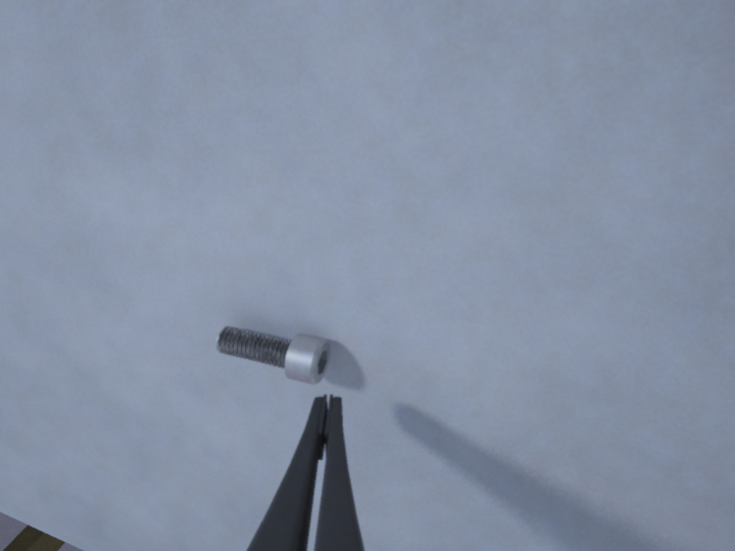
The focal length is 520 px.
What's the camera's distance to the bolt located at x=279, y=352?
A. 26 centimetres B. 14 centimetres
B. 14 centimetres
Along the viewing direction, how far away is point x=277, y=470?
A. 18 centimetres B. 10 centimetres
A. 18 centimetres
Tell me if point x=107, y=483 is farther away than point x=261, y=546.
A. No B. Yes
B. Yes
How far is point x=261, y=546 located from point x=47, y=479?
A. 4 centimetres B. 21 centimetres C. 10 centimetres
B. 21 centimetres
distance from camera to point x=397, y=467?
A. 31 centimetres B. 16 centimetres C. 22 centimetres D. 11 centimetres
B. 16 centimetres
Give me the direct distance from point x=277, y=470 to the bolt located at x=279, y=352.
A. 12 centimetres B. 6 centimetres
B. 6 centimetres
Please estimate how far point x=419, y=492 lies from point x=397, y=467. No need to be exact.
1 centimetre
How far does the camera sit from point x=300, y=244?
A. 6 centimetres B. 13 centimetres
B. 13 centimetres
